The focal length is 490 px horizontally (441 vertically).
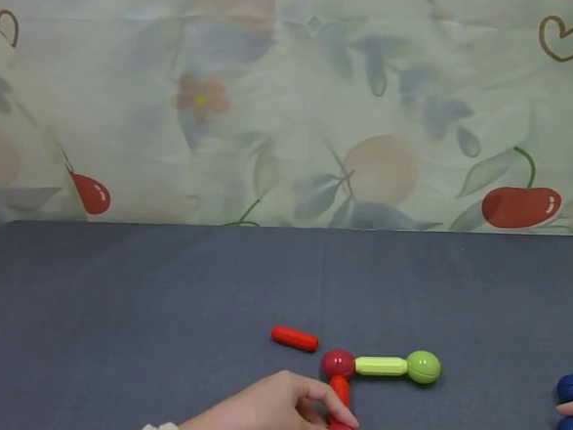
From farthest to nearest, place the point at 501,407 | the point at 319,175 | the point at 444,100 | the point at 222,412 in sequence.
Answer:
the point at 319,175 > the point at 444,100 > the point at 501,407 > the point at 222,412

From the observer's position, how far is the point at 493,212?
2.184 ft

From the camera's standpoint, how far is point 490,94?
557 mm

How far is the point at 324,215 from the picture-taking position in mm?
719

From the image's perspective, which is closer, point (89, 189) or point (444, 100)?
point (444, 100)

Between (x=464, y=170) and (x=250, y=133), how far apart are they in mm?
283

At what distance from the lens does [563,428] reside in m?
0.437

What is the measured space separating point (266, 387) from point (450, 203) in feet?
1.306

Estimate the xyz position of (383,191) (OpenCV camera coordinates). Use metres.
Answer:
(0.135, -0.037, 0.679)

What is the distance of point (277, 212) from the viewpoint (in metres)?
0.720

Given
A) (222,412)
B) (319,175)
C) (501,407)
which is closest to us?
(222,412)

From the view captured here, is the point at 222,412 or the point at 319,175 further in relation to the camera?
the point at 319,175

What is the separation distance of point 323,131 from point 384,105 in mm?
82

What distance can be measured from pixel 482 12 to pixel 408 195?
266mm

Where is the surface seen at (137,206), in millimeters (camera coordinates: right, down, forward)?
(-220, -14, 717)

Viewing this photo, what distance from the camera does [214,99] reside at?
0.613 metres

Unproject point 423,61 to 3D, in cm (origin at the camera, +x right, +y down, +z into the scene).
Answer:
(15.6, -19.3, 55.6)

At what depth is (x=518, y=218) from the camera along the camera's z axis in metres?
0.673

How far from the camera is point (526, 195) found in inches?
25.31

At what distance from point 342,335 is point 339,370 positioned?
6.1 centimetres

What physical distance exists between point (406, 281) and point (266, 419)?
30.9 centimetres

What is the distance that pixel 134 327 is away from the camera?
55.9 cm
